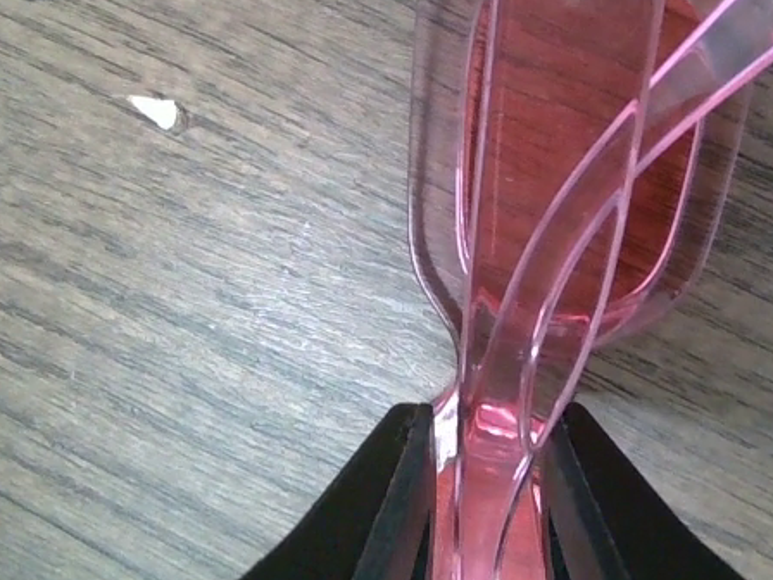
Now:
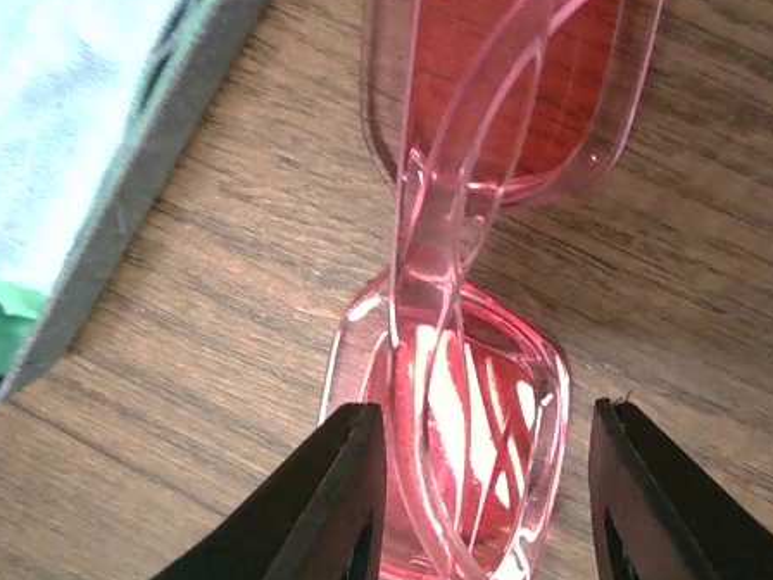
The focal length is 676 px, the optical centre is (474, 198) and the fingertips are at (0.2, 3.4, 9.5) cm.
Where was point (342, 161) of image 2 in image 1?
[345, 272]
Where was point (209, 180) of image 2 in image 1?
[204, 284]
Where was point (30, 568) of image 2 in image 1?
out of view
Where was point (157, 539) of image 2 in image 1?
out of view
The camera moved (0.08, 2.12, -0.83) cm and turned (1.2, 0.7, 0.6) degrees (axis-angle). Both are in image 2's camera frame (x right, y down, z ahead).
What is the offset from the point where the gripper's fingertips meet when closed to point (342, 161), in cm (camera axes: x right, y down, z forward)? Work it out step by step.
In image 1: (345, 272)
Lens distortion: small
Without the rotation = (345, 272) rotated by (-1.2, -0.7, -0.6) degrees = (337, 288)
Disparity in y = 288 - 161 = 127 px
Pixels from centre = 288 - 198 = 90 px
Depth = (focal length * move down - pixels from centre * move ahead) / disparity = (676 * 2.12 - 90 * (-0.83)) / 127 = (1433.12 - (-74.7)) / 127 = 1507.82 / 127 = 11.9 cm
Right of the camera = (x - centre x) * depth / focal length = (342 - 474) * 11.9 / 676 = -2.3 cm
Down from the camera = (y - centre y) * depth / focal length = (161 - 198) * 11.9 / 676 = -0.7 cm
Offset = (right, down, depth) - fingertips = (-2.3, -0.7, 11.9) - (0.2, 3.4, 9.5) = (-2.5, -4.1, 2.4) cm
Between the fingers? no
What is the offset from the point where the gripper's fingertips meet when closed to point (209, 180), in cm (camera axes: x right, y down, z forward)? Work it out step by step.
In image 1: (204, 284)
Lens distortion: small
Without the rotation = (204, 284) rotated by (-1.2, -0.7, -0.6) degrees = (195, 302)
Disparity in y = 302 - 180 = 122 px
Pixels from centre = 302 - 198 = 104 px
Depth = (focal length * move down - pixels from centre * move ahead) / disparity = (676 * 2.12 - 104 * (-0.83)) / 122 = (1433.12 - (-86.32)) / 122 = 1519.44 / 122 = 12.5 cm
Right of the camera = (x - centre x) * depth / focal length = (209 - 474) * 12.5 / 676 = -4.9 cm
Down from the camera = (y - centre y) * depth / focal length = (180 - 198) * 12.5 / 676 = -0.3 cm
Offset = (right, down, depth) - fingertips = (-4.9, -0.3, 12.5) - (0.2, 3.4, 9.5) = (-5.1, -3.7, 3.0) cm
Between the fingers? no
